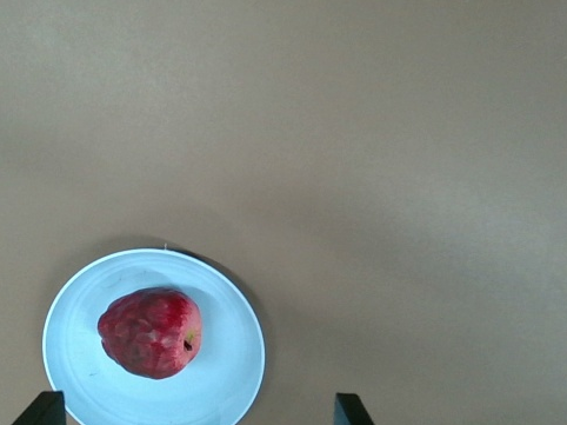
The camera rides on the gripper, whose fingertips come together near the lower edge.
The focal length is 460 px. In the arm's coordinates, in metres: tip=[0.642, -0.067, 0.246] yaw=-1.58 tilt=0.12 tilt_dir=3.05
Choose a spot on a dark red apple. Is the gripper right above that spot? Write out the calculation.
Dark red apple: pixel (149, 327)
Where the gripper would land: (219, 259)
Offset right in the picture ~ -0.053 m
Offset up in the picture ~ -0.037 m
Picture right, in the arm's axes = (cos(yaw), sin(yaw)) = (cos(-1.58), sin(-1.58)) = (-0.009, -1.000)
Picture up, in the arm's axes = (-sin(yaw), cos(yaw)) = (1.000, -0.009)
Move = offset right * picture right + offset up * picture up = -0.053 * (-0.009, -1.000) + (-0.037) * (1.000, -0.009) = (-0.037, 0.053) m
Target = tip + move = (0.642, -0.067) + (-0.037, 0.053) = (0.605, -0.014) m
Length of the move = sqrt((-0.037)**2 + 0.053**2) = 0.065 m
Lined up (within 0.02 m)? 0.065 >= 0.02, so no
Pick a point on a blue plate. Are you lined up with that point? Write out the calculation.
Blue plate: pixel (173, 413)
Where the gripper would land: (219, 259)
Offset right in the picture ~ -0.048 m
Offset up in the picture ~ -0.151 m
Picture right, in the arm's axes = (cos(yaw), sin(yaw)) = (cos(-1.58), sin(-1.58)) = (-0.009, -1.000)
Picture up, in the arm's axes = (-sin(yaw), cos(yaw)) = (1.000, -0.009)
Move = offset right * picture right + offset up * picture up = -0.048 * (-0.009, -1.000) + (-0.151) * (1.000, -0.009) = (-0.151, 0.049) m
Target = tip + move = (0.642, -0.067) + (-0.151, 0.049) = (0.491, -0.018) m
Length of the move = sqrt((-0.151)**2 + 0.049**2) = 0.159 m
Lined up (within 0.02 m)? 0.159 >= 0.02, so no
